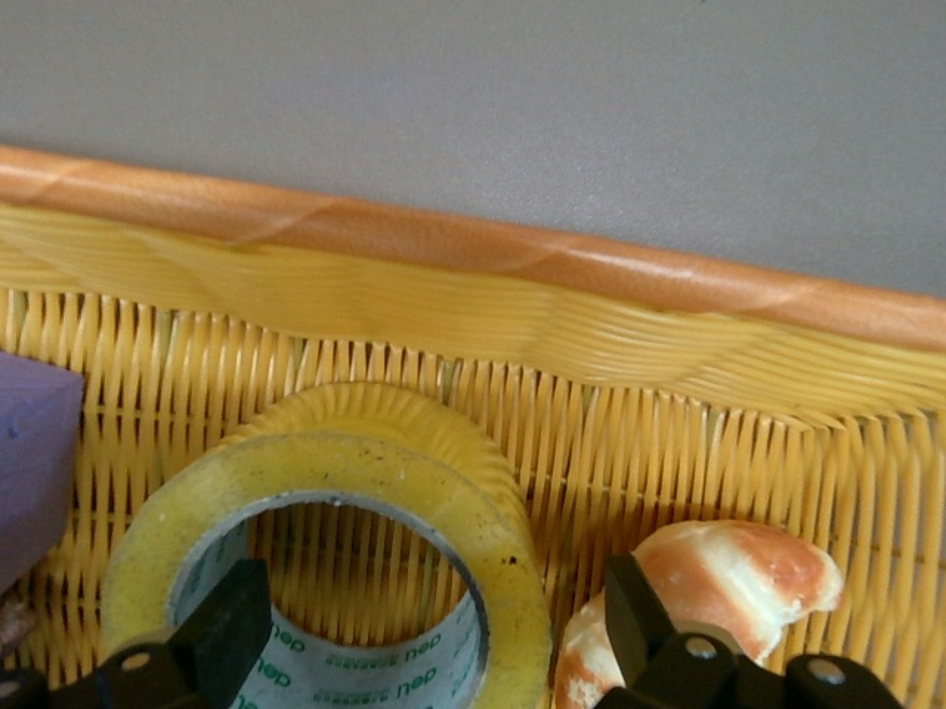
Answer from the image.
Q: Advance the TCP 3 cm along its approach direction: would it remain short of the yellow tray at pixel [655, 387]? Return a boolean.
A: False
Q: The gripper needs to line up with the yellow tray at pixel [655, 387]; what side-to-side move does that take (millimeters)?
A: Right: 66 mm.
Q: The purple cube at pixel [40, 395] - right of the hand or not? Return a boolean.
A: False
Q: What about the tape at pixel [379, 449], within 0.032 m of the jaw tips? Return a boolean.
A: False
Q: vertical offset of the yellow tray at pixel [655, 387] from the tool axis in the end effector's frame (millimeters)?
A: Up: 49 mm.
